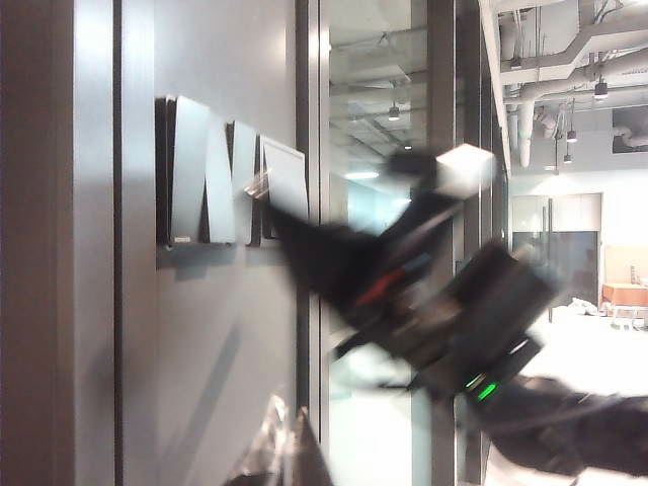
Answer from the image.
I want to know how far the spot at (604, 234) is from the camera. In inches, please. 146.2 inches
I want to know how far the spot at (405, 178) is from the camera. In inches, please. 12.0 inches
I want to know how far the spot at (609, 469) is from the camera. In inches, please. 11.5 inches
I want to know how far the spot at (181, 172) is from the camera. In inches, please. 10.2 inches
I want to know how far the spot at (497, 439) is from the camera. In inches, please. 11.7 inches
